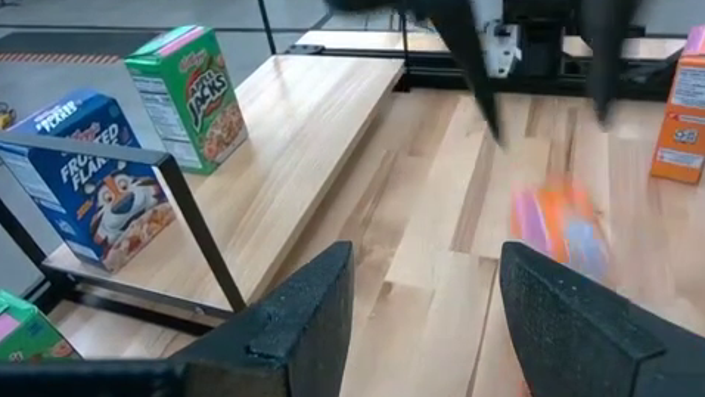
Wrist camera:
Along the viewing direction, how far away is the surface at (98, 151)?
approx. 26.8cm
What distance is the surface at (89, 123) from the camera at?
approx. 34.4cm
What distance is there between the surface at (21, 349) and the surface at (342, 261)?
approx. 25.0cm
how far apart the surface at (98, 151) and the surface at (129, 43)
approx. 353.5cm
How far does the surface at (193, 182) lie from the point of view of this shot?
approx. 46.8cm
